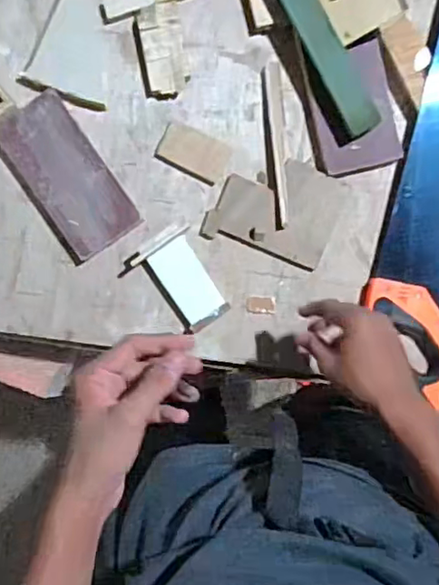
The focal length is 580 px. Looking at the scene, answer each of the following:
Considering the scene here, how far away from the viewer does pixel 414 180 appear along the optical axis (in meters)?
0.706

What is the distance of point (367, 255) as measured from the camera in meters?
0.725

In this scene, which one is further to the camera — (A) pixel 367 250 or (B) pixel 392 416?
(A) pixel 367 250

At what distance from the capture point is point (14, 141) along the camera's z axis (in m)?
0.695

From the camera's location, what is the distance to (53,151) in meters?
0.691

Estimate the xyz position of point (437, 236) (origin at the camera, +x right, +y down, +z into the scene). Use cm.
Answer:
(26.0, -6.7, 71.0)

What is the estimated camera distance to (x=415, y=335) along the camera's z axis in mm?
709

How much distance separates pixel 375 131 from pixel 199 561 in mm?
526

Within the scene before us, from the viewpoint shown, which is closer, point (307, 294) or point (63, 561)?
point (63, 561)

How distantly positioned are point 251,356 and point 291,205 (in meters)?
0.193

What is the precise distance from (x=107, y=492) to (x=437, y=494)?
0.265m

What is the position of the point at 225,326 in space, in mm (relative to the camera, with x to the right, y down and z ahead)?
(6, 42, 719)

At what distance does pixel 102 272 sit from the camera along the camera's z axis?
2.347 feet

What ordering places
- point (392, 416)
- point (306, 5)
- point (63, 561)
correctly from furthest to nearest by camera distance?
point (306, 5) → point (392, 416) → point (63, 561)

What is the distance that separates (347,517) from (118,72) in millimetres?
570

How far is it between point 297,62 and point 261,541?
21.52 inches

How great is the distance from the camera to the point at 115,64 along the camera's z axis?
2.356 feet

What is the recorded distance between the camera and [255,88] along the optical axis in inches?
28.39

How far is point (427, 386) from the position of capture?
0.716 metres

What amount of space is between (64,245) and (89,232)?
0.036 metres

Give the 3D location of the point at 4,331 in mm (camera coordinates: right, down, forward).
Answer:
(-274, 50, 715)

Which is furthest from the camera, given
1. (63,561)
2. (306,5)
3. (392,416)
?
(306,5)

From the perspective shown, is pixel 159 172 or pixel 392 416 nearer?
pixel 392 416
